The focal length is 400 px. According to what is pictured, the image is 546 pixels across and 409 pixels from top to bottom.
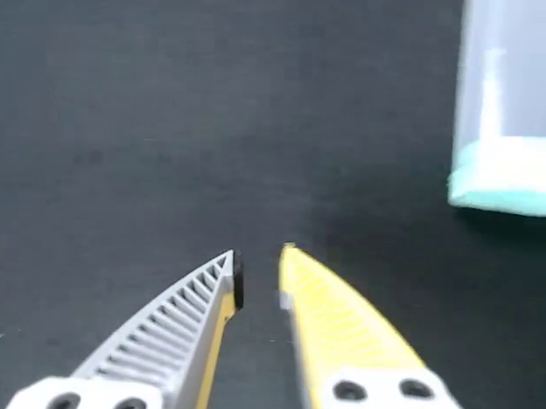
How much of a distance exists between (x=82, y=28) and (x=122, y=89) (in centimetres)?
4.2

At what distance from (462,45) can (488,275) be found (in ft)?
0.316

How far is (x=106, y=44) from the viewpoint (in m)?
0.200

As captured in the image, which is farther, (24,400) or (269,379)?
(269,379)

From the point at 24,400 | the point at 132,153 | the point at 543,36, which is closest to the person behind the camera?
the point at 24,400

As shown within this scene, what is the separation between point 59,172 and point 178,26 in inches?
3.68

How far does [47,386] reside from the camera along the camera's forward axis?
7.2 cm

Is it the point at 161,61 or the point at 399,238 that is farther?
the point at 161,61

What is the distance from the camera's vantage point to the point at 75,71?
0.201 m

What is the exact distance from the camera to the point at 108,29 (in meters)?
0.200

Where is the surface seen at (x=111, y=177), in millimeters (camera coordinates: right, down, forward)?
(-79, -13, 192)

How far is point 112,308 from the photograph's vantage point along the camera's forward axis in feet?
0.608

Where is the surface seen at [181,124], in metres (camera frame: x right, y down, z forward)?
(-0.044, -0.038, 0.189)

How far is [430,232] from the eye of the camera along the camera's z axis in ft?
0.543

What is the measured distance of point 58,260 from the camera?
7.57 inches

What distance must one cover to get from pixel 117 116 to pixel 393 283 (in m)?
0.150

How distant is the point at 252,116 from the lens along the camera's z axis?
183 mm

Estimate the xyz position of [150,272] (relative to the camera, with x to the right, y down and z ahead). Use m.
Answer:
(-0.057, 0.032, 0.184)

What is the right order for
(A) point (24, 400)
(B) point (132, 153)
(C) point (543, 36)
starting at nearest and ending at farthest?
(A) point (24, 400)
(C) point (543, 36)
(B) point (132, 153)

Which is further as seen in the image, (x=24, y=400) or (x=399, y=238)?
(x=399, y=238)

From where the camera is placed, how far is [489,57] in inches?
6.44

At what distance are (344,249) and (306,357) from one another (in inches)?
3.43

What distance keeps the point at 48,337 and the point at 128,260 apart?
0.179 feet
